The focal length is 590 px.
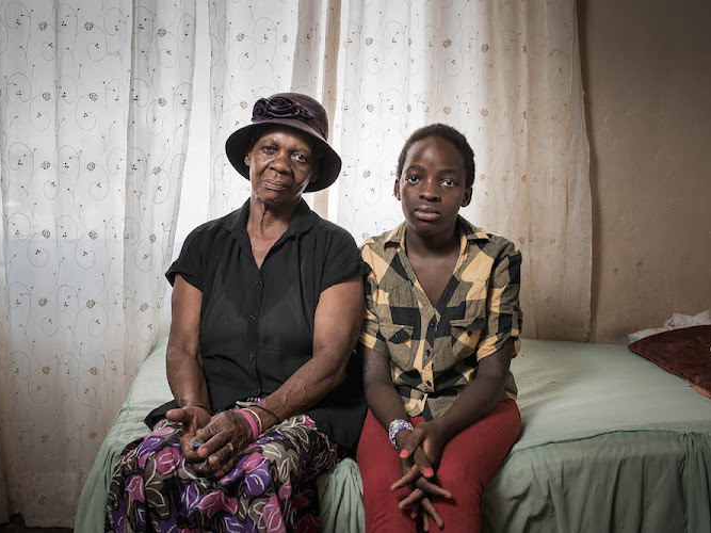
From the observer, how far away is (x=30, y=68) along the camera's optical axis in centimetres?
245

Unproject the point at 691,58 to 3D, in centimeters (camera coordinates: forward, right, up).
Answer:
(300, 171, 106)

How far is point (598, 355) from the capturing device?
269cm

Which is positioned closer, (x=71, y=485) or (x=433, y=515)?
(x=433, y=515)

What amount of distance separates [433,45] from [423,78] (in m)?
0.15

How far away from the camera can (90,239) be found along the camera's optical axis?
2510 mm

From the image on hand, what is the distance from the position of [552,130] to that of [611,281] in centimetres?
87

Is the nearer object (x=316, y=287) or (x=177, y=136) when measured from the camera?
(x=316, y=287)

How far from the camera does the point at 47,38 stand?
2442 millimetres

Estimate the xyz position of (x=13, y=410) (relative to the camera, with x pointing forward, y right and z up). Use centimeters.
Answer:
(254, -145, -61)

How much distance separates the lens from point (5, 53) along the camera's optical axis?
7.95ft

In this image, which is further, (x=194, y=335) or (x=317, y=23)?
(x=317, y=23)

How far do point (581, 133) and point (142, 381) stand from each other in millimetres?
2271

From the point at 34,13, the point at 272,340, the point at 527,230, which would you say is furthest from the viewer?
the point at 527,230

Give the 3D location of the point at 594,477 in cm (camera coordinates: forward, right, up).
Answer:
(163, 66, -58)

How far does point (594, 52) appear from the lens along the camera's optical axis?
298 cm

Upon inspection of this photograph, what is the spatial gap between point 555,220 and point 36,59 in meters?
2.40

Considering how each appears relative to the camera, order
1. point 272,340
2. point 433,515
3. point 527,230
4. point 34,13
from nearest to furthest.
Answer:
point 433,515 → point 272,340 → point 34,13 → point 527,230

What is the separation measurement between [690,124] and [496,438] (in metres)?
2.32

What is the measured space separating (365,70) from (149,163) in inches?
40.1

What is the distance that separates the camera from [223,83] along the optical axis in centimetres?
256

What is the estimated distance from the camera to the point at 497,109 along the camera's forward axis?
2.81 m

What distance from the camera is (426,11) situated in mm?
2703
